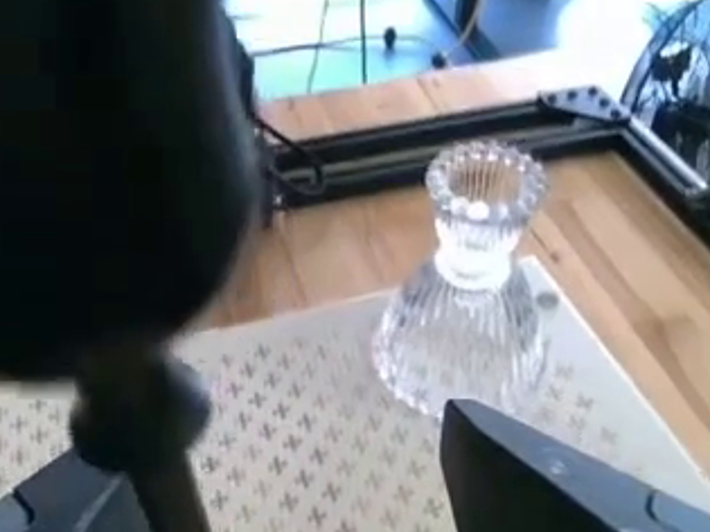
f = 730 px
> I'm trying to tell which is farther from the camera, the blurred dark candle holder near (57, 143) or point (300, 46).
Point (300, 46).
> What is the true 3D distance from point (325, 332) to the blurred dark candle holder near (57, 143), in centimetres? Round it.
28 cm.
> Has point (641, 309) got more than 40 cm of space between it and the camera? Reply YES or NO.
YES.
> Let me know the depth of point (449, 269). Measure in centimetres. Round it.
28 cm.
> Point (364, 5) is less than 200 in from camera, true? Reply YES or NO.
YES.
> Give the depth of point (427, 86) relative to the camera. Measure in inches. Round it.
30 in.
